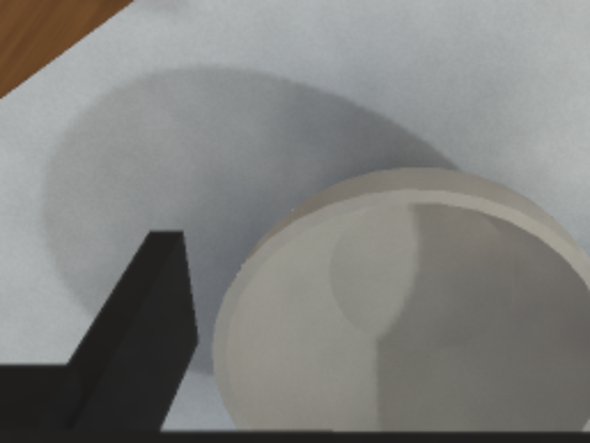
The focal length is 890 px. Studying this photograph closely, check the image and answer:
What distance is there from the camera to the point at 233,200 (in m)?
0.229

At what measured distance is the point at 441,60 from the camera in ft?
0.660

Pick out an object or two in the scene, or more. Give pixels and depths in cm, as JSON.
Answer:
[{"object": "bowl", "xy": [416, 315], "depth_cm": 23.5}]

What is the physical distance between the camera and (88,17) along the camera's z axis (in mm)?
210

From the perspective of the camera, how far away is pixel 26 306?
255mm

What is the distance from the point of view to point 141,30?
0.685ft

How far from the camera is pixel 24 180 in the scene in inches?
9.23
